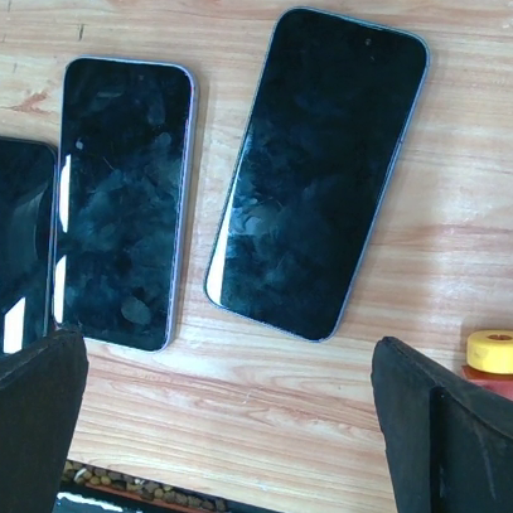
- the phone at 344,71 real width (centimeters): 7.0
- the phone at 344,71 max extent (centimeters): 14.6
- the phone at 344,71 distance from viewpoint (centimeters): 24.1
